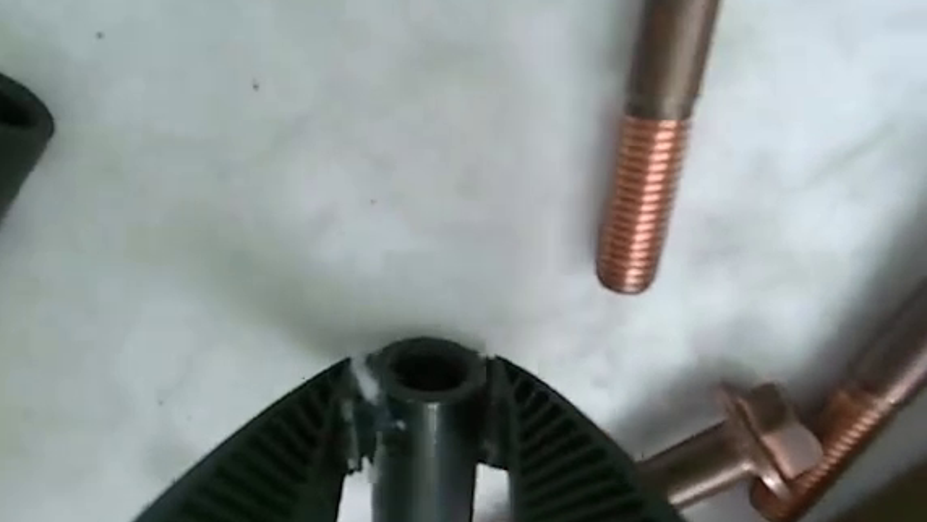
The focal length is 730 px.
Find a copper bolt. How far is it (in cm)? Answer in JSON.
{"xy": [666, 99], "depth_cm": 10.8}
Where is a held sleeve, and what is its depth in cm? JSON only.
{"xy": [425, 479], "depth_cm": 12.3}
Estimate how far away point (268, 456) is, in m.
0.106
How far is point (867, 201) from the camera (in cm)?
12.4
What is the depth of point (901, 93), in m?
0.116
